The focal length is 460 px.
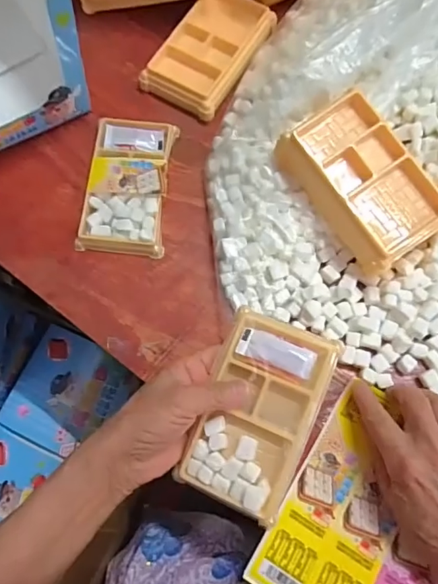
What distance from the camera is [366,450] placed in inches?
14.27

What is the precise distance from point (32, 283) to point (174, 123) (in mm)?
211

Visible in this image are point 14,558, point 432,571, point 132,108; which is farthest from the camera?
point 132,108

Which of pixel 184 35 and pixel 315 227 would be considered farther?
pixel 184 35

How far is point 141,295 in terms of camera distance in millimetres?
401

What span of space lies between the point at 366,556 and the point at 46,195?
1.332 ft

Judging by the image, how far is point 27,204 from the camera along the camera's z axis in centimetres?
42.6

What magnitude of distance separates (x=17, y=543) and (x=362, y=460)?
25.5 centimetres

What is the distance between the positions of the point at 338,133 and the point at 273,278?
13.4 cm

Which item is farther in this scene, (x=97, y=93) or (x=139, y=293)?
(x=97, y=93)

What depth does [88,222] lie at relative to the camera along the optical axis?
40.8 centimetres

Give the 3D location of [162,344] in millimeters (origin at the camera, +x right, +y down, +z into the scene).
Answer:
(-49, 45, 386)

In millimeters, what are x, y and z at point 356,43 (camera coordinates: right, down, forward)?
(119, -216, 407)

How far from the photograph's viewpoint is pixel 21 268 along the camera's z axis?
402 mm

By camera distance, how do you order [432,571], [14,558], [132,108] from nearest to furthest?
[14,558]
[432,571]
[132,108]

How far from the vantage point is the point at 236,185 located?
16.52 inches

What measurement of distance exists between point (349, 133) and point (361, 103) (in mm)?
24

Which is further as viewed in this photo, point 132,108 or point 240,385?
point 132,108

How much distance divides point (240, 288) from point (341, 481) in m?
0.175

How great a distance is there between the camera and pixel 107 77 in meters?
0.482

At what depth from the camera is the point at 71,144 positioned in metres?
0.447

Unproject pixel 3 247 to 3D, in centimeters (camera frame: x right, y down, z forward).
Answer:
(-19.5, -4.0, 40.9)

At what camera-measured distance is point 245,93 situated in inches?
17.96
